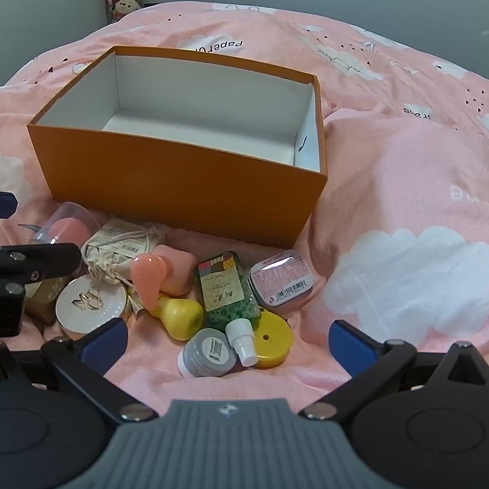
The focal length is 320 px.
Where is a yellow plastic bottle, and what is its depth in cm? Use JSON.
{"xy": [182, 315], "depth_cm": 27.2}
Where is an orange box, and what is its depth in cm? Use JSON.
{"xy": [256, 140], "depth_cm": 45.2}
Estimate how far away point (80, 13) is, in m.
1.445
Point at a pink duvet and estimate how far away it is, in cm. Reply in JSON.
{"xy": [434, 238], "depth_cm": 23.5}
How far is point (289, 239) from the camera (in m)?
0.334
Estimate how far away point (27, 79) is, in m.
0.537
